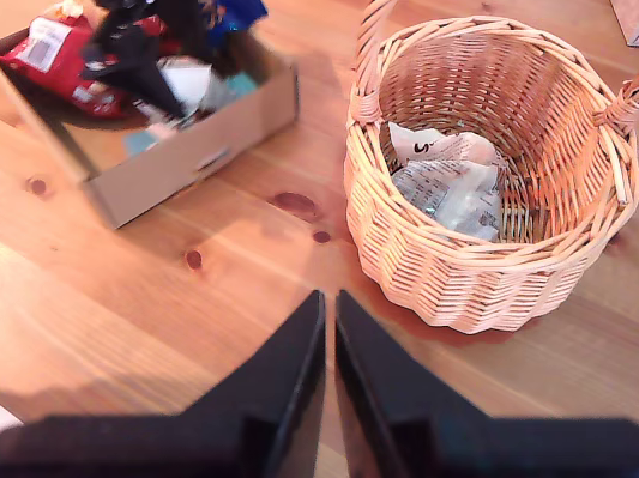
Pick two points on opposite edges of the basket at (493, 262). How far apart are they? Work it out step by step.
Actual span: about 17.6 cm
Edge pixels: (355, 78), (635, 148)
Span in the image = sqrt((635 - 355)^2 + (148 - 78)^2) = 289 px
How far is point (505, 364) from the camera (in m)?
0.377
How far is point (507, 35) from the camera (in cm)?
39.8
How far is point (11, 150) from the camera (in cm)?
49.4
